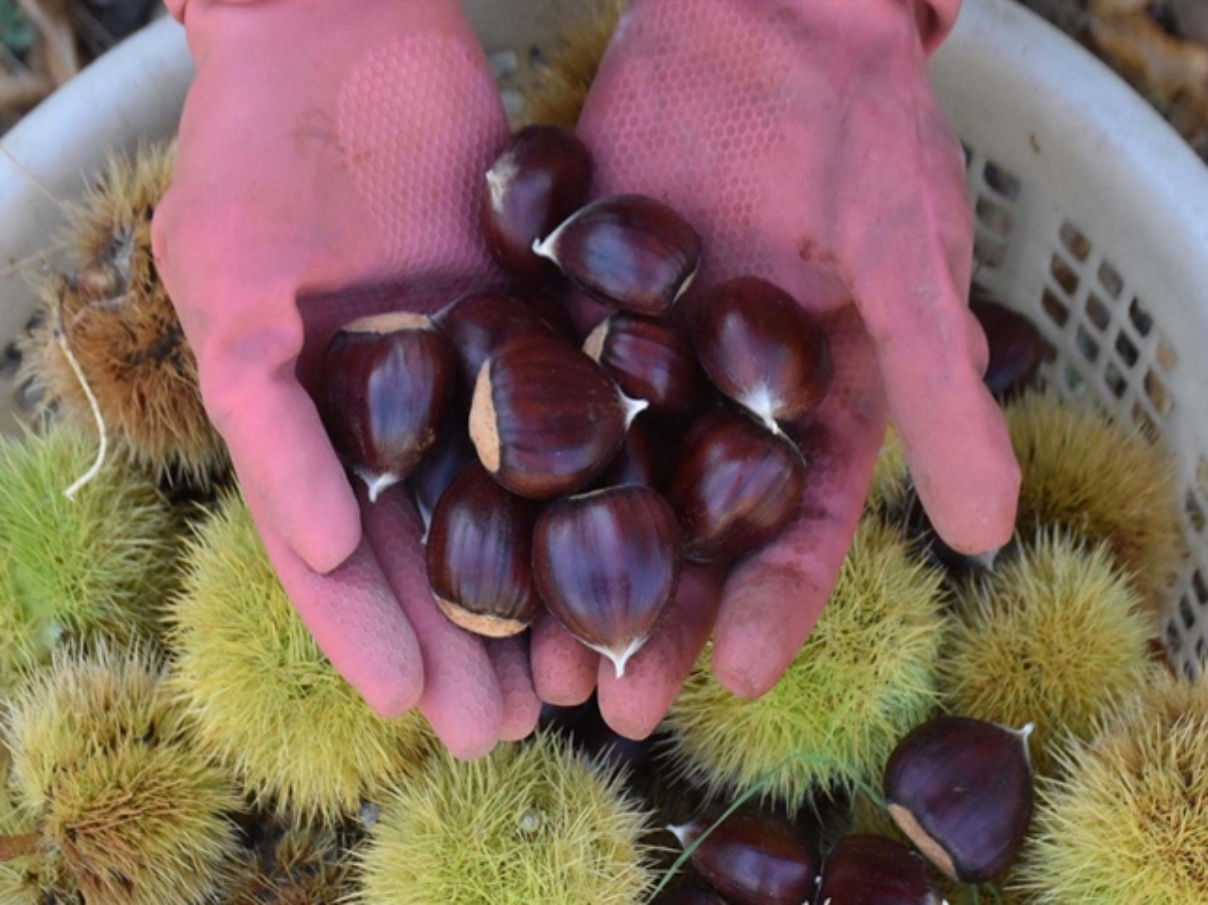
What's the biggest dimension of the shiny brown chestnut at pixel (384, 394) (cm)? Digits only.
4.1
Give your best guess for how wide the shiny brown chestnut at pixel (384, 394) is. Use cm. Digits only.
2.7
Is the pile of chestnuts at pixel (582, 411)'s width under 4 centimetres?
no
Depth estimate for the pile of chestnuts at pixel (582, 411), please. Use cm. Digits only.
44.1
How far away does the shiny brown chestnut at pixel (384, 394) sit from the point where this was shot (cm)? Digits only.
45.1
